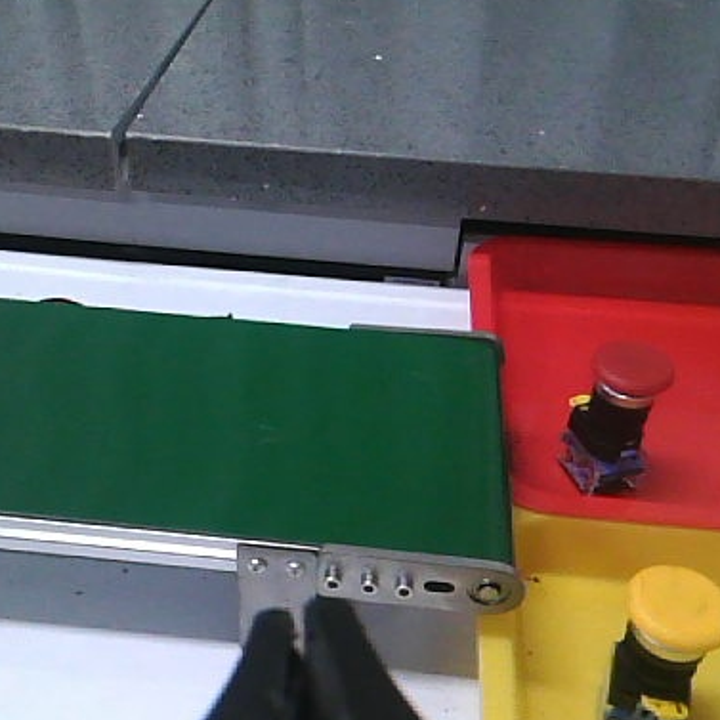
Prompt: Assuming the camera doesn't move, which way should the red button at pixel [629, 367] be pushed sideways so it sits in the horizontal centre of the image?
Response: left

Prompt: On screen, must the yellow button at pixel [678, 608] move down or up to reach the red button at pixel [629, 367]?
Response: up

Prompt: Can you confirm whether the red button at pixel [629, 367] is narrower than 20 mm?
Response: No.

